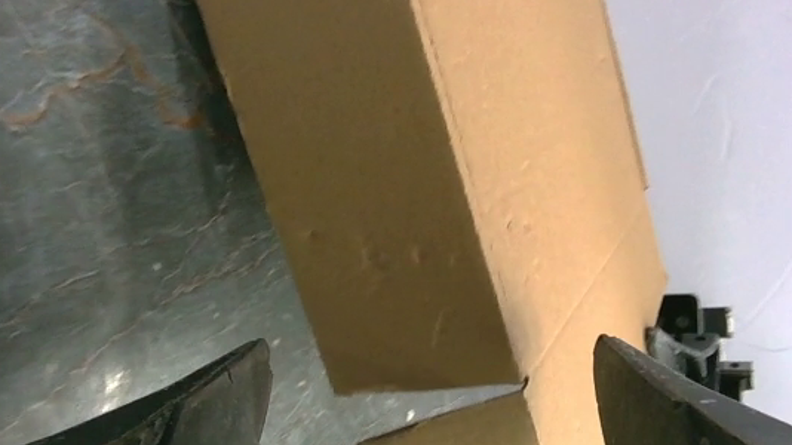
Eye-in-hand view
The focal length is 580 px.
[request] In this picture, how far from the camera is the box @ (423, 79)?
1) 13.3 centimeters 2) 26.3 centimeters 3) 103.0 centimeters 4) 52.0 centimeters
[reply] 1)
